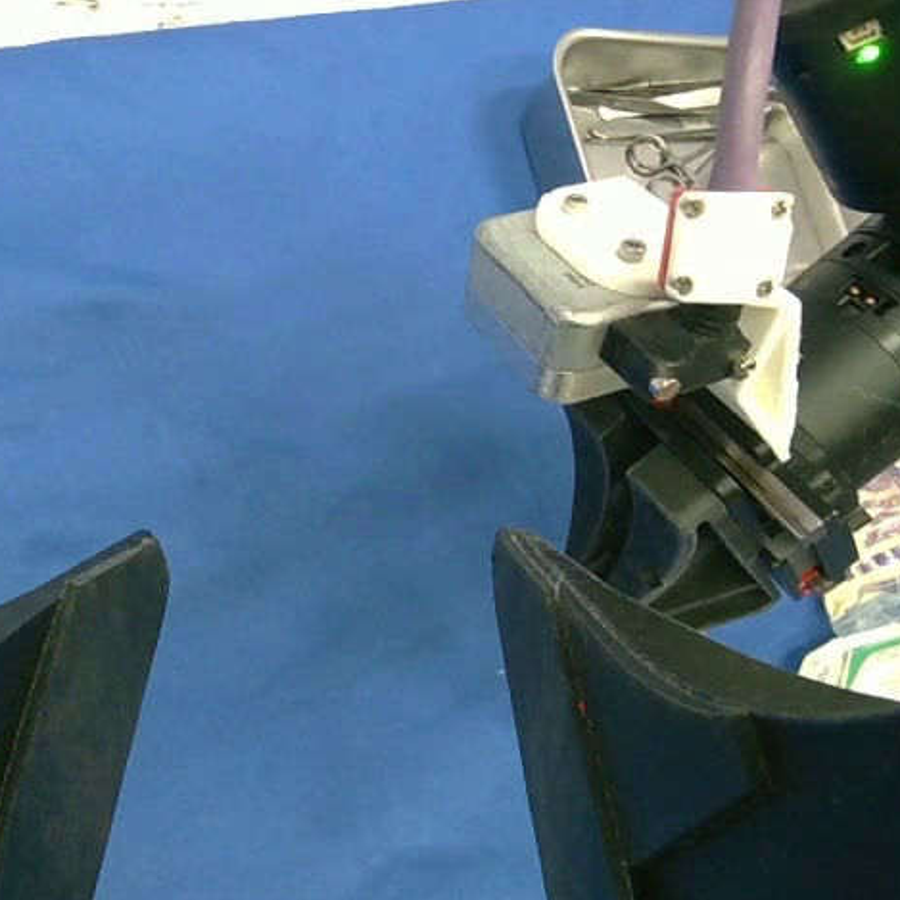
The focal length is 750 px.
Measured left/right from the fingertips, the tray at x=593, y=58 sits 13.2 cm to the right.
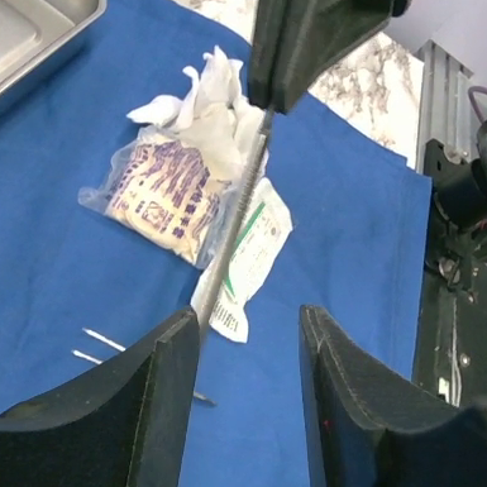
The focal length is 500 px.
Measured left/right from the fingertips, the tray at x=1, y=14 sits 19.5 cm to the left.
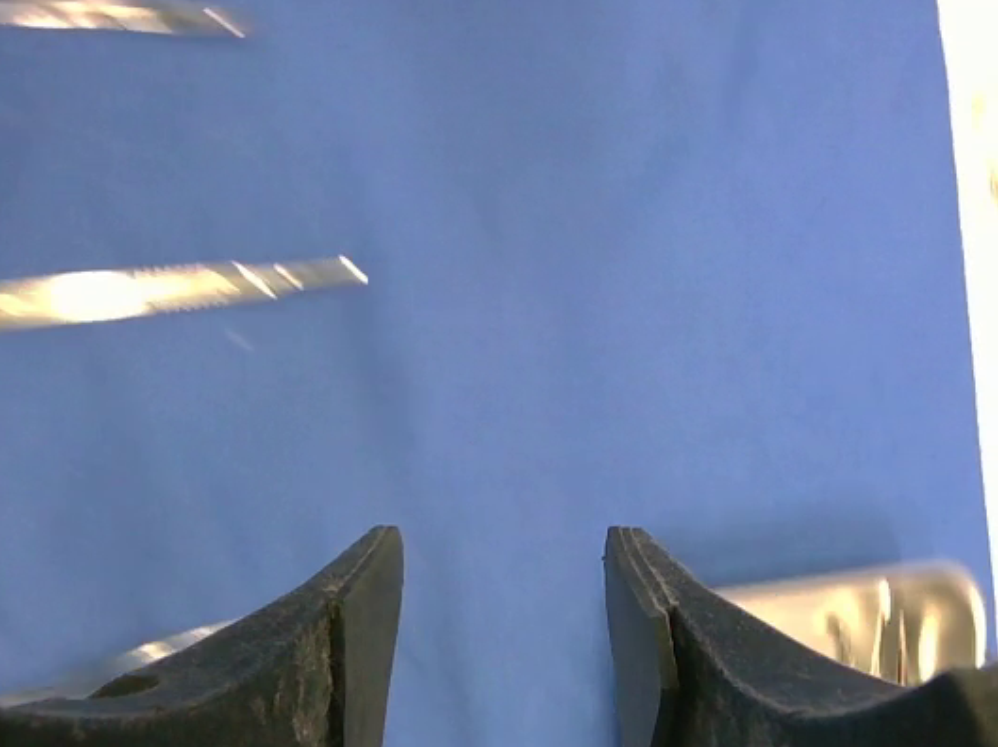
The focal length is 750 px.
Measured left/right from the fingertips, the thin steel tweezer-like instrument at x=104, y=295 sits 12.5 cm to the left.
